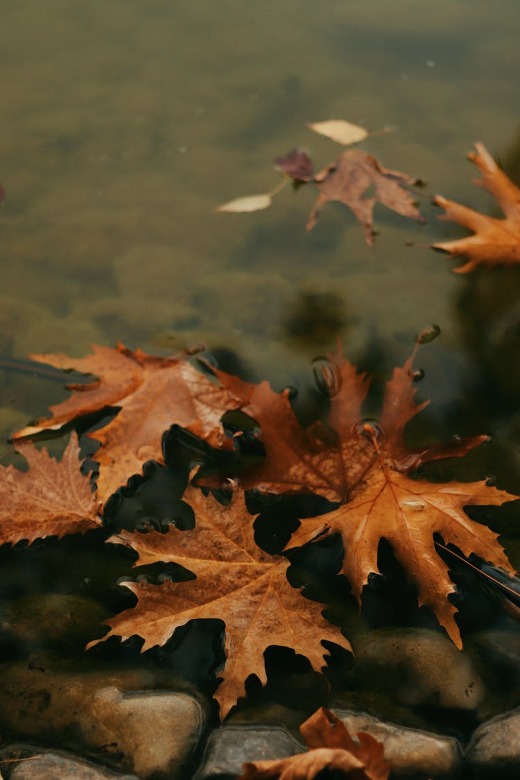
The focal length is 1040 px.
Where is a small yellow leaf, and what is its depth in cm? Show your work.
Position in the image: (339, 131)
Endpoints: (307, 125), (367, 136)
Span in pixels = √((367 - 307)² + (136 - 125)²) = 61 px
Actual span ≈ 5.6 cm
Depth = focal length × actual span / span in pixels = 1040 × 5.6 / 61 = 95.5 cm
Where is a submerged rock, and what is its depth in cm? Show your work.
Position in the image: (419, 669)
Endpoints: (355, 647), (486, 692)
Span in pixels = √((486 - 355)² + (692 - 647)²) = 139 px
Actual span ≈ 8.2 cm
Depth = focal length × actual span / span in pixels = 1040 × 8.2 / 139 = 61.4 cm
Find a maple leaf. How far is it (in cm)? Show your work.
Position in the image: (224, 593)
Endpoints: (123, 532), (322, 659)
Span in pixels = √((322 - 123)² + (659 - 532)²) = 236 px
Actual span ≈ 14.2 cm
Depth = focal length × actual span / span in pixels = 1040 × 14.2 / 236 = 62.6 cm
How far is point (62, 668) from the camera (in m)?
0.62
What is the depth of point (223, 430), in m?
0.74
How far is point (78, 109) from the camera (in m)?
1.00
